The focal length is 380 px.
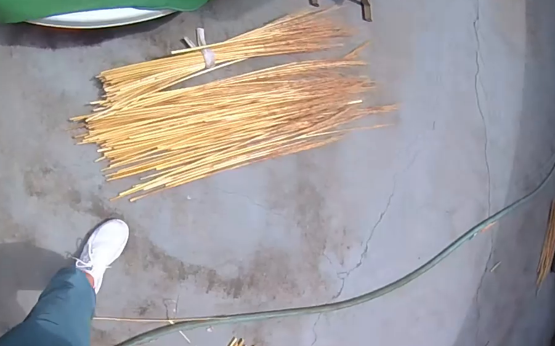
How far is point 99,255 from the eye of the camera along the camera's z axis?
0.916 meters

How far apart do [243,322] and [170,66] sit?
2.683 feet

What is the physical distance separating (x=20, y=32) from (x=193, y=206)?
786 millimetres

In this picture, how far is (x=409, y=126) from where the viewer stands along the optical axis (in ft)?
4.534

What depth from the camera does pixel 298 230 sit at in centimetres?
121.4

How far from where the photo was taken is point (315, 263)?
123.4 centimetres

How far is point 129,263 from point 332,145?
0.753 meters

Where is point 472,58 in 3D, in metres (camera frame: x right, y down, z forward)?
(0.960, -0.576, 1.600)

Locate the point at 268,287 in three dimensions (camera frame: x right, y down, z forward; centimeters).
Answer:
(-2.3, 36.5, 117.9)

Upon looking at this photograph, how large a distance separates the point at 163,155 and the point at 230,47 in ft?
1.282

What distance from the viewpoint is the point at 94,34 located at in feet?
3.316

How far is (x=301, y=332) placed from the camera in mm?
1210

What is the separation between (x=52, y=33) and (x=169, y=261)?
0.800 metres

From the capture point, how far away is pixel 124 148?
101.3cm

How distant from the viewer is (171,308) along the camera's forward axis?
1.043 metres

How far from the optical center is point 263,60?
1176mm

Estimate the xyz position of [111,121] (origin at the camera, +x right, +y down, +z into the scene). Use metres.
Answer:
(-0.458, -0.158, 0.990)
